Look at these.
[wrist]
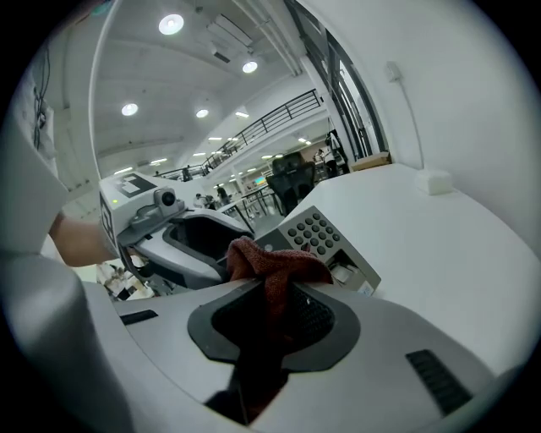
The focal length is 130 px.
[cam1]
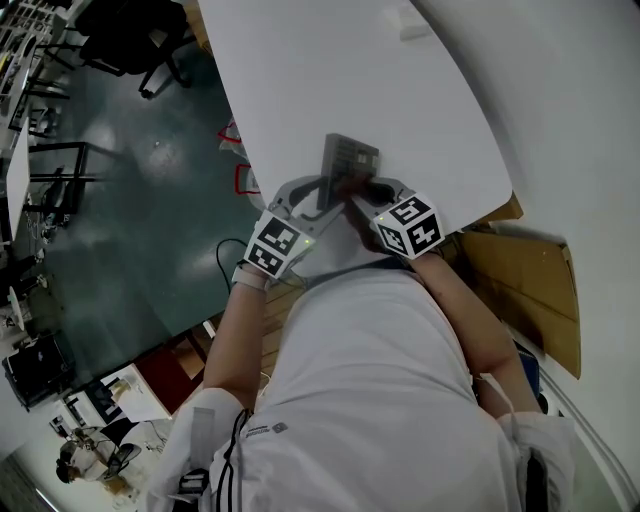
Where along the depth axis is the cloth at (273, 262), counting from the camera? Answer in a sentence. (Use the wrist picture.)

The cloth at (273, 262) is at a depth of 0.10 m.

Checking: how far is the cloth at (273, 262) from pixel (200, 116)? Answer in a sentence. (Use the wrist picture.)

The Euclidean distance from the cloth at (273, 262) to pixel (200, 116) measures 6.81 m.

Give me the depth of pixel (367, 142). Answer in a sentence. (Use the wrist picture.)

The depth of pixel (367, 142) is 1.94 m.

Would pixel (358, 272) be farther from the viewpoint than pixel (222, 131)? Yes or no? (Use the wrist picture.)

no

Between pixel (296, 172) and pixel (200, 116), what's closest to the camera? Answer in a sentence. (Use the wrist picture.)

Comparing pixel (296, 172) with pixel (200, 116), the nearer to the camera is pixel (296, 172).

